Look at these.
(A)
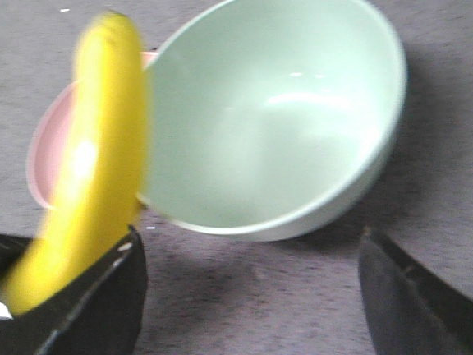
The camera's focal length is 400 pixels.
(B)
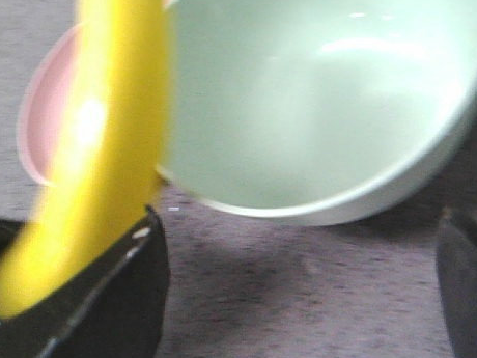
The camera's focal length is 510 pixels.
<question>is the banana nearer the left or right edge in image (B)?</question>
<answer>left</answer>
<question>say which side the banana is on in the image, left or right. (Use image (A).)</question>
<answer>left</answer>
